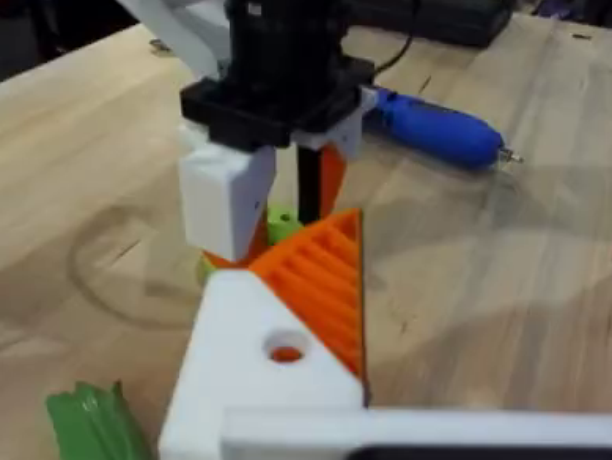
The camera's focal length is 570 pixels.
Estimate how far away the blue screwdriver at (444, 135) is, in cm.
53.4
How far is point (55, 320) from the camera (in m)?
0.368
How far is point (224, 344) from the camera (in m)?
0.132
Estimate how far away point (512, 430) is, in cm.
10.2
